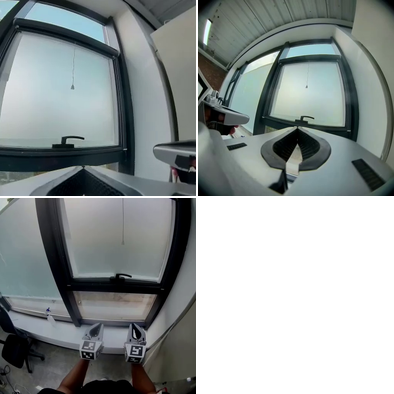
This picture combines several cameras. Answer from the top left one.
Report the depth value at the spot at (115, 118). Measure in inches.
I'd say 28.3 inches.

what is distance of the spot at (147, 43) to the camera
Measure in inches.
The camera is 27.8 inches from the spot at (147, 43).

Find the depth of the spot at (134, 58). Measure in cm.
80.3 centimetres.

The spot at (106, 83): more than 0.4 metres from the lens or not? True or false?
True

